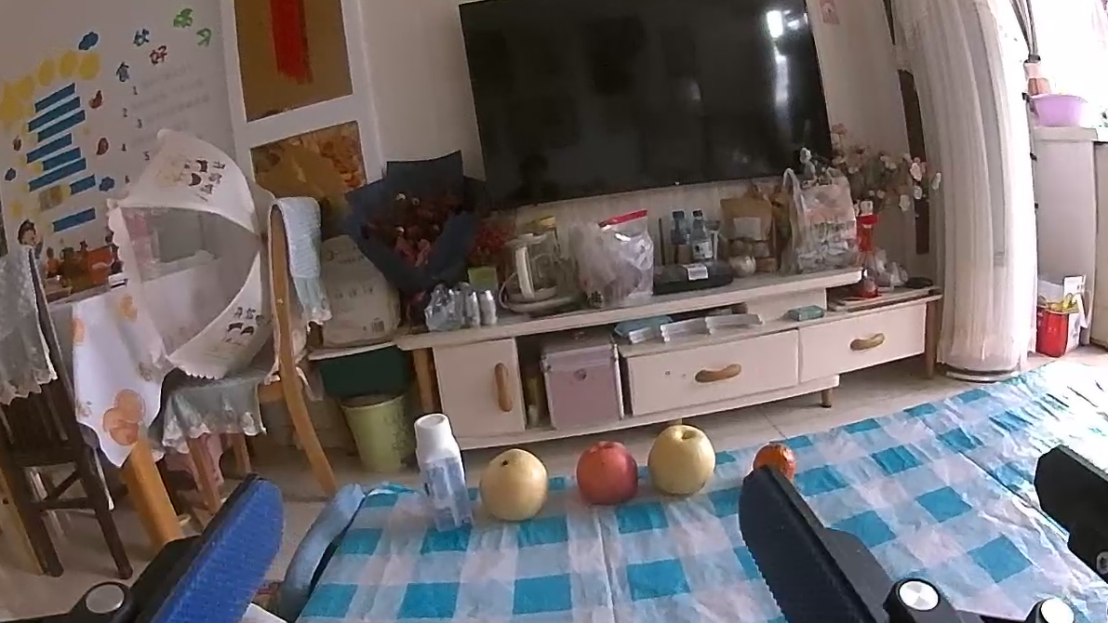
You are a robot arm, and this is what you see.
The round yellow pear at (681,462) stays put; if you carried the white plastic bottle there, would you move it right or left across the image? right
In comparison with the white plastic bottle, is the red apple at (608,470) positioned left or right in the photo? right
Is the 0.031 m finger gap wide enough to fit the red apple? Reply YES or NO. NO
